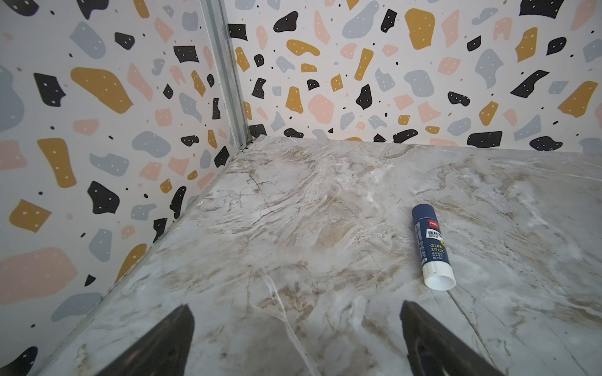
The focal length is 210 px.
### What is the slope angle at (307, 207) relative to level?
0 degrees

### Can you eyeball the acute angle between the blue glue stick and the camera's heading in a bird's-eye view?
13 degrees

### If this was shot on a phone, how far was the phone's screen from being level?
54 degrees

